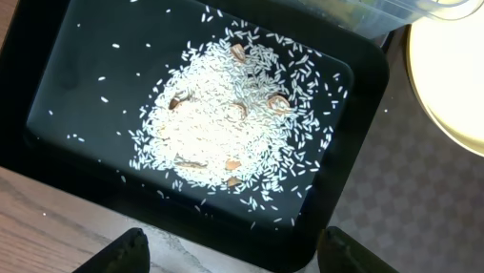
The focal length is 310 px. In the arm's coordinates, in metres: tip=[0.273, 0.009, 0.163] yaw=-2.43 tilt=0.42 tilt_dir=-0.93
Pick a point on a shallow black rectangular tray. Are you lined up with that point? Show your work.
Shallow black rectangular tray: at (15, 146)
Going straight down, the gripper lands at: (223, 166)
Gap right in the picture ~ -0.173 m
Gap up in the picture ~ 0.017 m
Picture right, in the arm's axes = (cos(yaw), sin(yaw)) = (cos(-2.43), sin(-2.43)) = (-0.757, -0.653)
Picture up, in the arm's axes = (-sin(yaw), cos(yaw)) = (0.653, -0.757)
Move = gap right * picture right + gap up * picture up = -0.173 * (-0.757, -0.653) + 0.017 * (0.653, -0.757) = (0.142, 0.100) m
New position = tip + move = (0.273, 0.009) + (0.142, 0.100) = (0.415, 0.109) m
Length of the move = sqrt(0.142**2 + 0.100**2) = 0.174 m
Lined up (within 0.02 m)? 0.174 >= 0.02, so no
